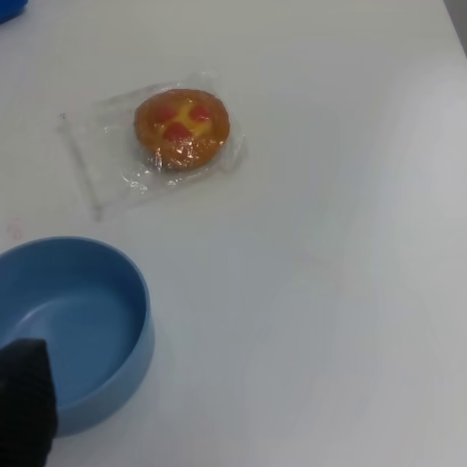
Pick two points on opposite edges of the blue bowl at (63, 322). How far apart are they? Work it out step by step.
Physical size ≈ 11.3 cm
Edge pixels: (63, 237), (63, 435)
Size in the image = 435 - 237 = 198 px
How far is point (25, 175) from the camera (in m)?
0.466
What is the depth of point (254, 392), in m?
0.370
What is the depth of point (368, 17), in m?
0.608
